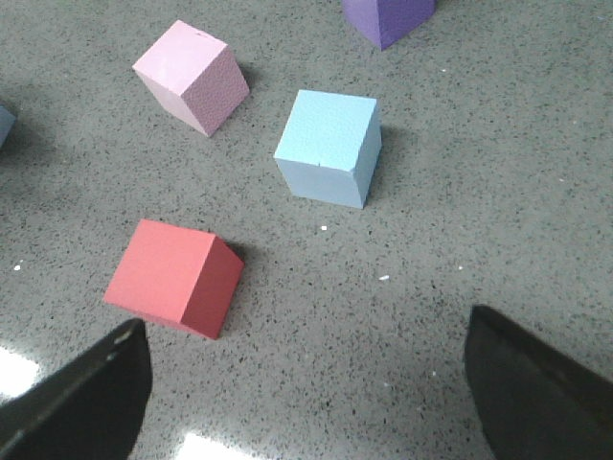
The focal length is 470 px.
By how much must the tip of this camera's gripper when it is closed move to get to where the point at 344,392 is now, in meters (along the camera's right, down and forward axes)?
(0.024, 0.083, 0.198)

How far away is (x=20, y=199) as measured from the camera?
0.446 meters

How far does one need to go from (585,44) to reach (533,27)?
4.4cm

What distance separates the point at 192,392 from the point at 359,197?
0.602 feet

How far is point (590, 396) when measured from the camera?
7.5cm

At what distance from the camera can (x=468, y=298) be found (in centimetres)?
32.3

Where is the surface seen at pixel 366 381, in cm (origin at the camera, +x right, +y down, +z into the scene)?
(4.2, 10.8, 31.5)

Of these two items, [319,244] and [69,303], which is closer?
[319,244]

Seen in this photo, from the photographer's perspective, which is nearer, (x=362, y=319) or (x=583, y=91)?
(x=362, y=319)

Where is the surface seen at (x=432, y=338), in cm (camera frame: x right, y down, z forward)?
(8.6, 8.0, 31.7)

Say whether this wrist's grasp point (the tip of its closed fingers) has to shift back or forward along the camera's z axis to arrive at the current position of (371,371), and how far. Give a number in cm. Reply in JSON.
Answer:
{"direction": "forward", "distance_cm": 20.0}

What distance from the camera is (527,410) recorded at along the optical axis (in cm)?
8.8

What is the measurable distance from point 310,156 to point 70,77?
327 millimetres

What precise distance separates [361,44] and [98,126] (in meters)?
0.265

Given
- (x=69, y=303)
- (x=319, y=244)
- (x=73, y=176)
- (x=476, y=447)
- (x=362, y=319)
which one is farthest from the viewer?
(x=73, y=176)

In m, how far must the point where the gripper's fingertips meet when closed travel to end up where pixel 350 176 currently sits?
0.216

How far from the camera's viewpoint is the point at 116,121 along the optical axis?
46.2cm

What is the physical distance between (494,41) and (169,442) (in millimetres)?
406

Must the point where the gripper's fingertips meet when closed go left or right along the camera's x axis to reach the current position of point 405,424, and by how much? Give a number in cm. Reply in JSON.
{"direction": "right", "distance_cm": 6.1}

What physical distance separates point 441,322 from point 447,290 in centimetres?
2.3

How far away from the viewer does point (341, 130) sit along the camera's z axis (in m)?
0.327

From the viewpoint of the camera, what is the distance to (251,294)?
35.7cm

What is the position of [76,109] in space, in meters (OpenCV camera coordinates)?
(-0.230, -0.111, 0.481)

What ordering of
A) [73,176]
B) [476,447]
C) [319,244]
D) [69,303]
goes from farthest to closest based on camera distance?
[73,176]
[69,303]
[319,244]
[476,447]

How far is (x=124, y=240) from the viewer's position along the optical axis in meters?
0.402

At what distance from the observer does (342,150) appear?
0.320 m
